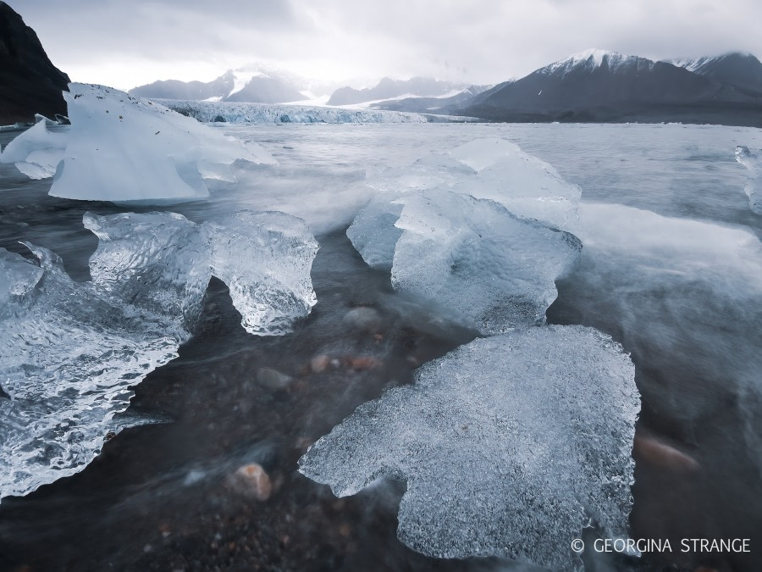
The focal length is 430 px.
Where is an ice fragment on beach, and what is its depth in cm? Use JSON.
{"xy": [479, 260], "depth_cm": 98.6}
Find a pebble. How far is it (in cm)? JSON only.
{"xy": [663, 454], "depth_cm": 61.1}
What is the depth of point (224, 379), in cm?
71.9
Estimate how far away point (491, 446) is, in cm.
58.8
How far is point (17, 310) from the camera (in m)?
0.64
